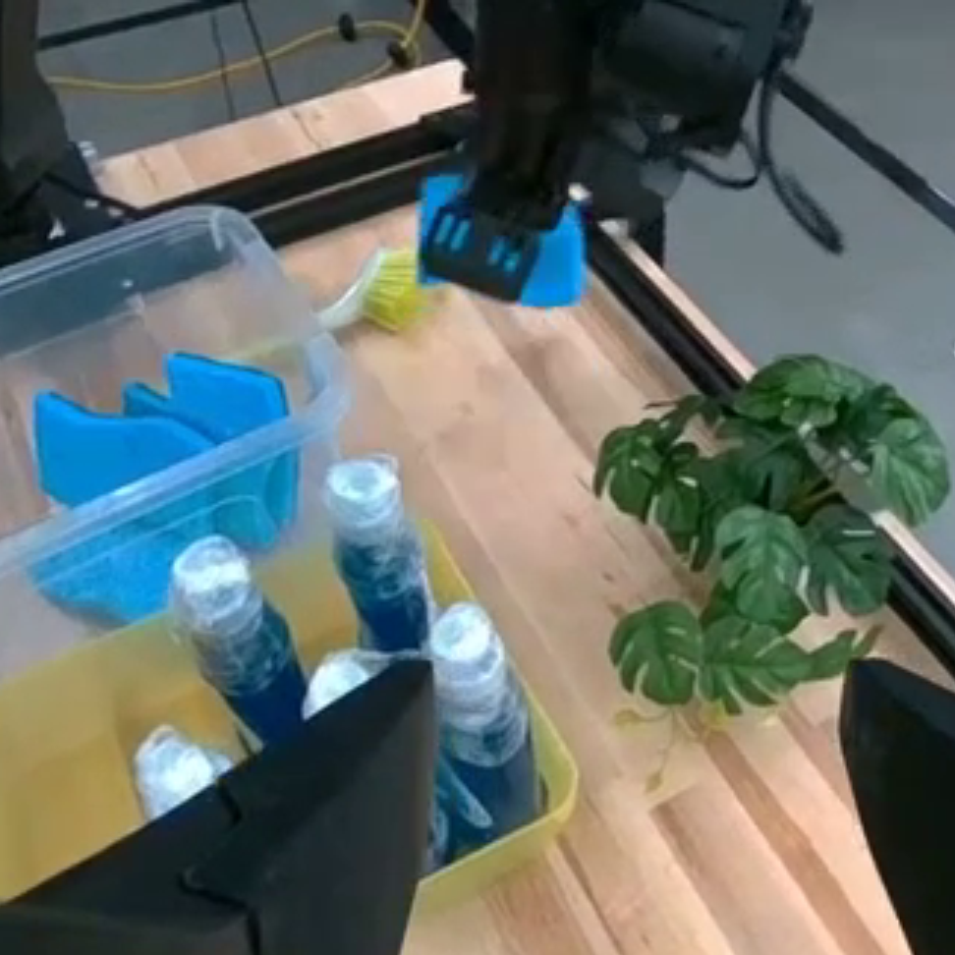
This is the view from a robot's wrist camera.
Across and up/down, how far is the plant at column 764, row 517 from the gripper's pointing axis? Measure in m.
right by 0.084 m and down by 0.098 m
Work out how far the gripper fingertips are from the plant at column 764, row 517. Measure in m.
0.356 m
